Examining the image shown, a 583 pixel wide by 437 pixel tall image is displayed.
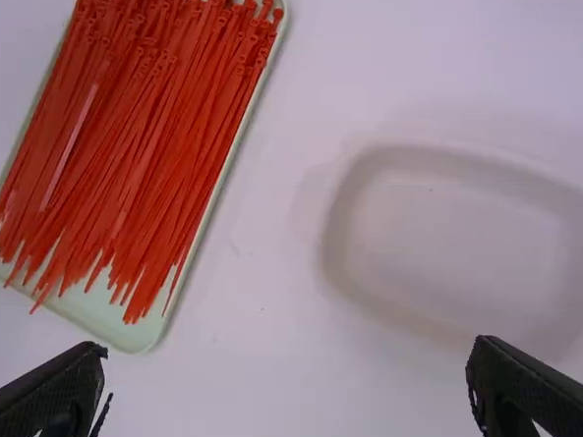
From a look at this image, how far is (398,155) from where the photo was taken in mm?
324

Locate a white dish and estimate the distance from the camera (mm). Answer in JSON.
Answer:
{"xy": [461, 240], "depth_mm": 300}

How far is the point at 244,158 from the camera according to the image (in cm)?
36.1

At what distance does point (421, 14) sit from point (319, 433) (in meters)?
0.37

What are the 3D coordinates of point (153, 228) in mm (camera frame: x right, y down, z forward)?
(-131, 9, 366)

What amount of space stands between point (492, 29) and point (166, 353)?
0.40m

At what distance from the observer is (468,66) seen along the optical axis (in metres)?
0.32

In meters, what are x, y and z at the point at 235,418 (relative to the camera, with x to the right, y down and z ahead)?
(-0.047, 0.170, 0.323)

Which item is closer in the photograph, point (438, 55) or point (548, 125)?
point (548, 125)

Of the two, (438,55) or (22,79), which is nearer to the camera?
(438,55)

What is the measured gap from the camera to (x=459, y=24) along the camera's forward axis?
13.06 inches

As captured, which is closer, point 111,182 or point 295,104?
point 295,104

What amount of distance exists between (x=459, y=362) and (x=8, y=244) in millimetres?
462

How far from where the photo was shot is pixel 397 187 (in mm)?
320

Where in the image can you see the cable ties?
[137,136]

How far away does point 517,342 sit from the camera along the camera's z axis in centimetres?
27.8

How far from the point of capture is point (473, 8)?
1.086ft

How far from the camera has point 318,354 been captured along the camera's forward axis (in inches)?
12.39

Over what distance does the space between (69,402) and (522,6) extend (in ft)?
1.32
